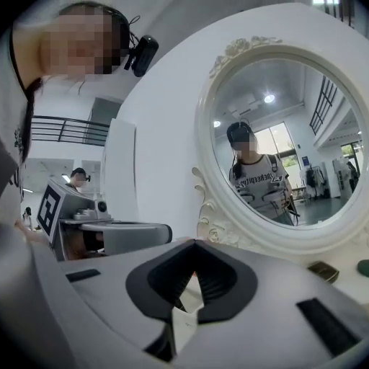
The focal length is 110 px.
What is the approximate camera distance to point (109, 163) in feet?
2.705

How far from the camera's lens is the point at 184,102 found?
1.513 feet

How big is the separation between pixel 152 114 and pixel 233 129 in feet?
2.286

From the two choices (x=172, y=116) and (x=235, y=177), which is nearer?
(x=235, y=177)

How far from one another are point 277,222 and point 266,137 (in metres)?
0.230

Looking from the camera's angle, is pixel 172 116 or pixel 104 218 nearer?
pixel 104 218

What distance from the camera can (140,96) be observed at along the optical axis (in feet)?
3.616

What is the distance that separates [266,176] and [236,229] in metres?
0.162

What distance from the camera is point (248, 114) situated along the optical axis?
0.267 metres

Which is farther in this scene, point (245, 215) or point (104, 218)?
point (245, 215)

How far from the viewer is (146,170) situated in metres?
0.733

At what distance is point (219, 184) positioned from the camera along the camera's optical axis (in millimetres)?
293

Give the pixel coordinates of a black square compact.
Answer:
(323, 270)

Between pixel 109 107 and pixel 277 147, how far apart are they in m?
4.870

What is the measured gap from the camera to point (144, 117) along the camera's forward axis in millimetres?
866

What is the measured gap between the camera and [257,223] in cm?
21.9

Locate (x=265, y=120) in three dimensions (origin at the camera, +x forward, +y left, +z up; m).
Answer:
(0.236, -0.229, 0.189)

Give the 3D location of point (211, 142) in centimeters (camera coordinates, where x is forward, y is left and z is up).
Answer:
(32.5, -8.4, 13.2)
